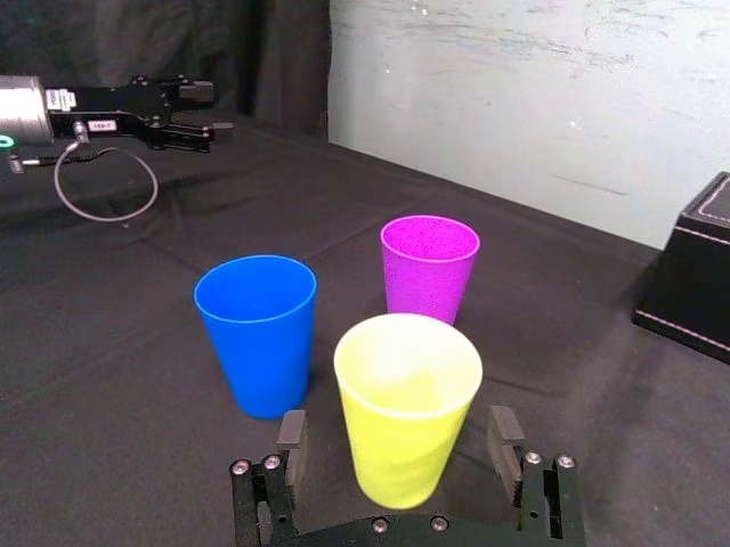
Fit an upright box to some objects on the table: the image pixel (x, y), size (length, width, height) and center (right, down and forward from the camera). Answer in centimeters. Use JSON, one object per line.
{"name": "yellow cup", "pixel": [408, 384], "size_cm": [6.3, 6.1, 8.5], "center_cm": [1.8, 7.2, 21.4]}

